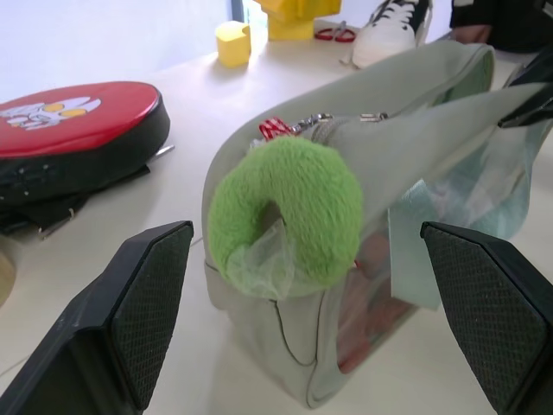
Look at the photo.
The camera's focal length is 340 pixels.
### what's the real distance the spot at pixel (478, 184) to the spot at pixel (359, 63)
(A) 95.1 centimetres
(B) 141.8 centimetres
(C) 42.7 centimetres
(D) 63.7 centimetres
C

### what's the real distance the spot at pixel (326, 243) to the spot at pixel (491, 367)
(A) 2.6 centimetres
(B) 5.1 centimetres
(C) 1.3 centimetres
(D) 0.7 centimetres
B

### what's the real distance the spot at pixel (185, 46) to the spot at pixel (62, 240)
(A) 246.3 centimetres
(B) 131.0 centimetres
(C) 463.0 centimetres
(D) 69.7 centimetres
D

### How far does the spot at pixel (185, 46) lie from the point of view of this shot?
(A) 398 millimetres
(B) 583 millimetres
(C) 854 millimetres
C

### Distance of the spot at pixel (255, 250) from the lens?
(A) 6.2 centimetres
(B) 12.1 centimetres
B

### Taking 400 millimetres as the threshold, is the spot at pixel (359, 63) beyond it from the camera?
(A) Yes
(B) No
A

